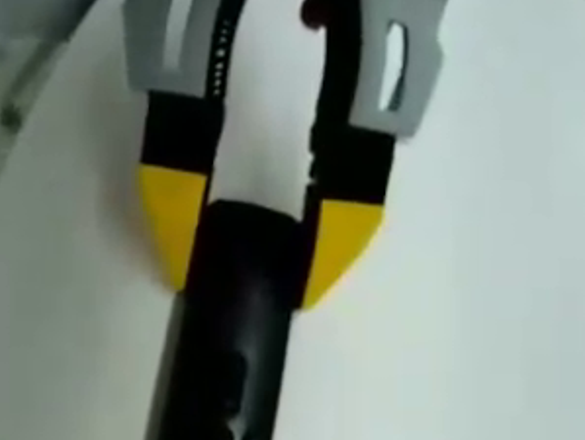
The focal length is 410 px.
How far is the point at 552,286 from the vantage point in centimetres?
21.1

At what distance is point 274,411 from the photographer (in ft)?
0.457

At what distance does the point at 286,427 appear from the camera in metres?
0.146

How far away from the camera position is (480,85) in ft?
0.872

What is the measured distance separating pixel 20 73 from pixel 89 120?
3.383ft

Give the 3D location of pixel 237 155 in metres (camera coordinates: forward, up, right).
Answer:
(0.187, 0.030, -0.024)

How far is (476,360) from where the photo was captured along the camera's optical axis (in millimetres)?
178

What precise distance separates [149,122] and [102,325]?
0.265ft

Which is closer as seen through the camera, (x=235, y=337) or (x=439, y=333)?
(x=235, y=337)

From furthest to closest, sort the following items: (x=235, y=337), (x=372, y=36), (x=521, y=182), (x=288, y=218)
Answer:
(x=521, y=182) → (x=288, y=218) → (x=235, y=337) → (x=372, y=36)

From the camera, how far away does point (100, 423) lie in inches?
5.02

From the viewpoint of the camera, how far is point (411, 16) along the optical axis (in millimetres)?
110

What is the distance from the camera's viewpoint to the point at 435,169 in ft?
0.712

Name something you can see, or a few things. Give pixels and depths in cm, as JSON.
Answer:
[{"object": "remote", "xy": [227, 358], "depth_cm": 13.6}]

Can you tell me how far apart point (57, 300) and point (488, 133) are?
0.258 m

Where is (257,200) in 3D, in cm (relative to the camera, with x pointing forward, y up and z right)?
(18.0, 0.8, -1.5)

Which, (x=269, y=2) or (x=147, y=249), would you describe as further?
(x=269, y=2)

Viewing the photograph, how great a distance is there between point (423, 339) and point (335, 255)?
0.070 metres
